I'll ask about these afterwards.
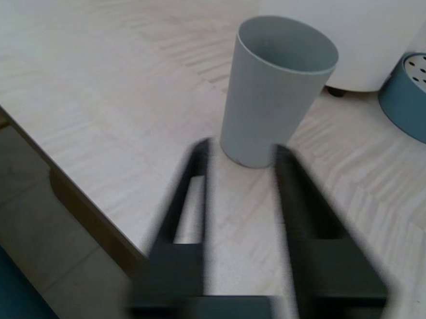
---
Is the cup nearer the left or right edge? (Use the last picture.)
right
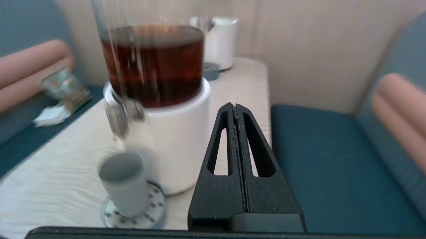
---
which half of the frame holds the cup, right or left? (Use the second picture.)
left
